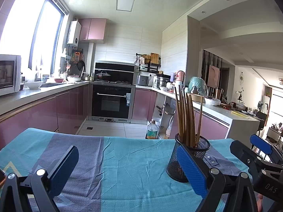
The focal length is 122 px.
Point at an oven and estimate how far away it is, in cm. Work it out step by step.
Pixel: (112, 102)
Edges: (109, 121), (113, 83)
Apparent size = sqrt((113 - 109)**2 + (121 - 83)**2) = 38 px
Physical size ~ 73.1 cm
Distance from the camera = focal length * physical size / apparent size = 122 * 73.1 / 38 = 234.7 cm
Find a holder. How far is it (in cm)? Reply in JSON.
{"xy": [174, 166], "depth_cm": 23.1}
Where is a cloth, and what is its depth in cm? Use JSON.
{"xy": [126, 191], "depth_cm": 18.3}
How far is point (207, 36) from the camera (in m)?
1.834
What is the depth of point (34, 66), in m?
1.194
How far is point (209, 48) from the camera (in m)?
2.460
